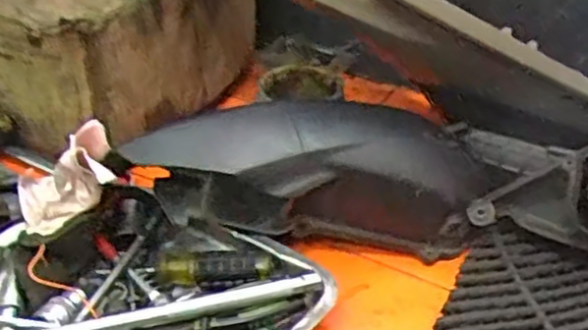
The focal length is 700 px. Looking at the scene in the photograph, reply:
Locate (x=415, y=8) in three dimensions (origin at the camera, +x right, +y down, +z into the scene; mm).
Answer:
(118, -153, 683)

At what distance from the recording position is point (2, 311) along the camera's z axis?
1.867 feet

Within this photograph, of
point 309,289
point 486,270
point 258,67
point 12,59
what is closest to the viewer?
point 309,289

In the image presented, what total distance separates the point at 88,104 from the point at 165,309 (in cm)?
27.1

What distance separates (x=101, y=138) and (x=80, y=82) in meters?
0.126

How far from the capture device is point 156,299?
61.1cm

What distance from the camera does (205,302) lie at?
568mm

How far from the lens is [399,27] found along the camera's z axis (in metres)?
0.730

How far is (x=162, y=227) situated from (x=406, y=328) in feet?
0.823

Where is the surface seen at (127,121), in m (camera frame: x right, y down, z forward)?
(-0.181, -0.048, 0.768)

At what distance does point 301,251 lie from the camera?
0.656m

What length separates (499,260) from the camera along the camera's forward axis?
2.152 feet

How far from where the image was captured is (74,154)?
23.62 inches

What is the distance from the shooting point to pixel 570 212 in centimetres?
64.8

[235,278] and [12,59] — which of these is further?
[12,59]

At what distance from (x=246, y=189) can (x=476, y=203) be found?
21.3 centimetres

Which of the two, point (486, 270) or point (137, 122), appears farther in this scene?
point (137, 122)

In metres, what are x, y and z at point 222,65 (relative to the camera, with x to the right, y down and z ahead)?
(-0.093, -0.131, 0.924)

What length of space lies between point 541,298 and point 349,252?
0.179 meters

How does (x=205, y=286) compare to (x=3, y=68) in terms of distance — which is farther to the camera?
(x=3, y=68)

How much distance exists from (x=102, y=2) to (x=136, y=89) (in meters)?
0.105

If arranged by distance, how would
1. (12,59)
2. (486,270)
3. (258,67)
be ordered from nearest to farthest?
1. (486,270)
2. (12,59)
3. (258,67)

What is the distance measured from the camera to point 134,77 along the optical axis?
766mm
